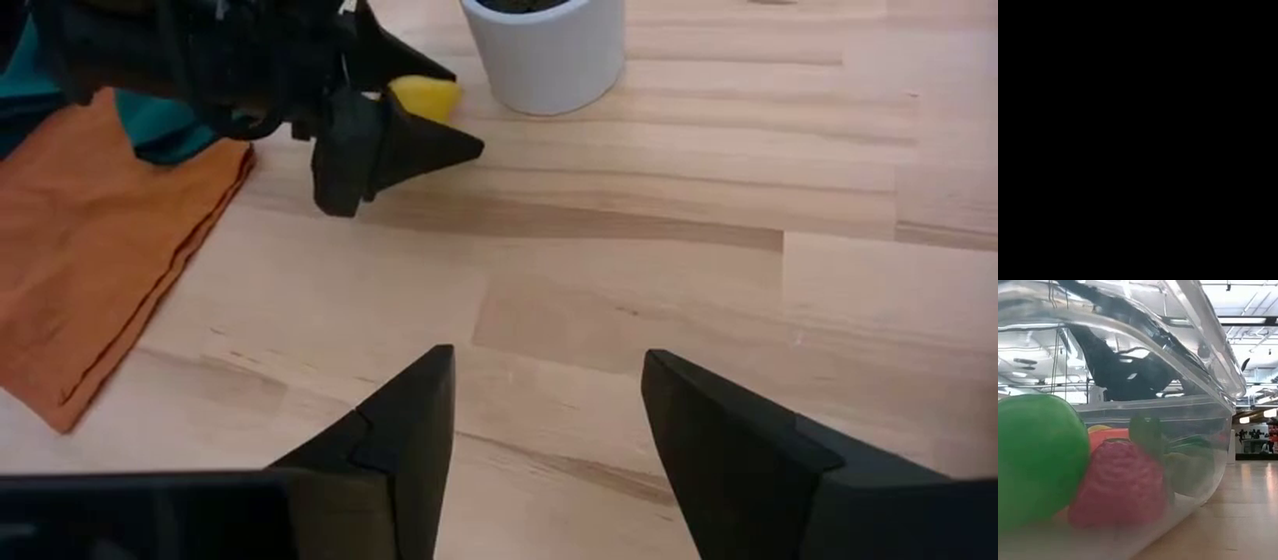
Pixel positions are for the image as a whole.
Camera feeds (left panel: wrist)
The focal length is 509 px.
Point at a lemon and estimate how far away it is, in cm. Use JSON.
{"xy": [424, 97], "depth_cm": 33.5}
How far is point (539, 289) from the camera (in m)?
0.287
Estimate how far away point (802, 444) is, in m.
0.066
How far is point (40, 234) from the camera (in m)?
0.388
